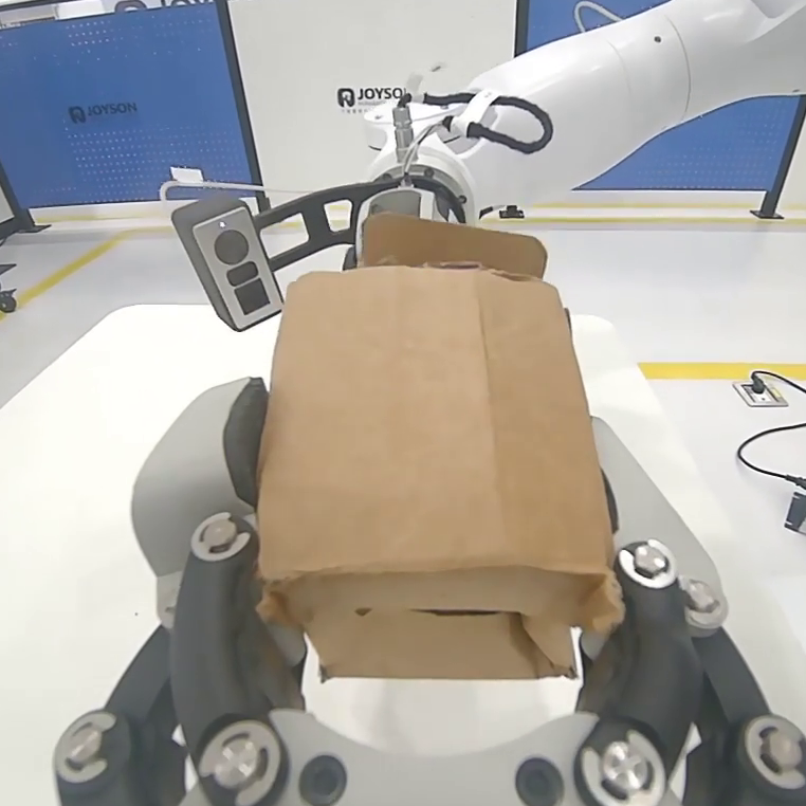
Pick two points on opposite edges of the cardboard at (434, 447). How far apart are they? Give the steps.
True size ≈ 6.5 cm
Endpoints: (261, 447), (594, 447)
Size in pixels = 594 - 261 = 333 px
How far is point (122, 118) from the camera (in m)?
2.639
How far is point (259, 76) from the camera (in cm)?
250.7
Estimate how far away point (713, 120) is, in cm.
262.0
